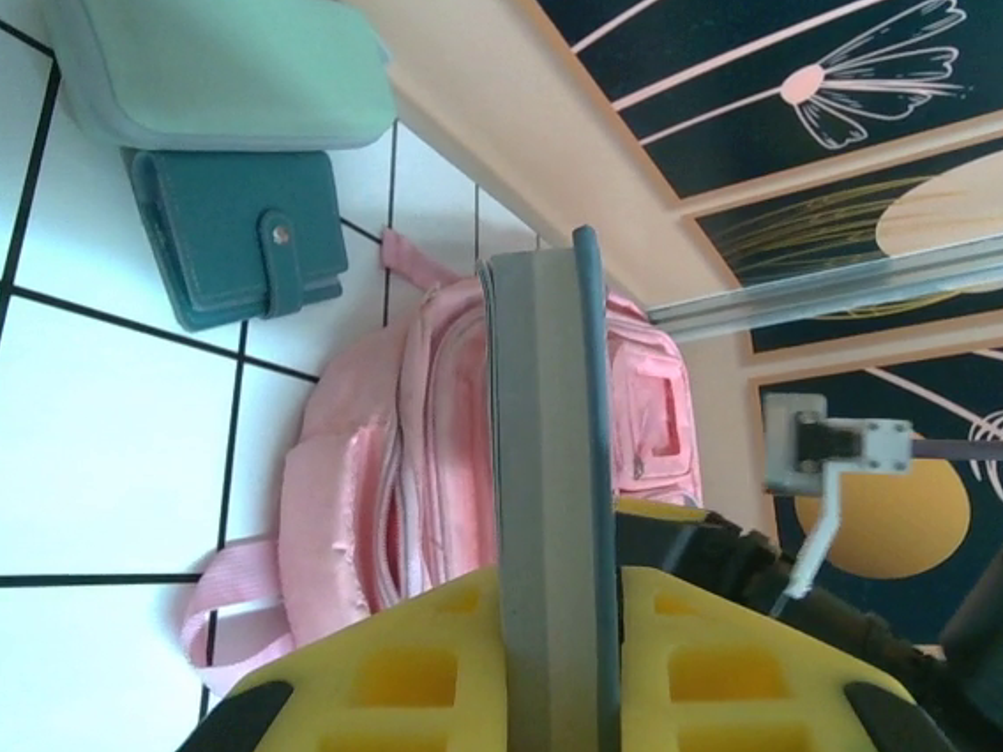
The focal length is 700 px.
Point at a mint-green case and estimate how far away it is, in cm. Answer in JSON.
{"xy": [182, 57], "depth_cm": 27.9}
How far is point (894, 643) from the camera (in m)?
0.252
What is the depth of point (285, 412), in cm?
34.9
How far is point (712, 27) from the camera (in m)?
0.467
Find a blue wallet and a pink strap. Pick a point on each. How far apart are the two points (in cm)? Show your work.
Blue wallet: pixel (241, 225), depth ≈ 32.1 cm
Pink strap: pixel (241, 576), depth ≈ 30.5 cm
Gap in the image plane ≈ 15.8 cm
Depth gap = 32.1 - 30.5 = 1.6 cm
Distance = √(gap in the image plane² + depth gap²) = √(15.8² + 1.6²) = 15.9 cm
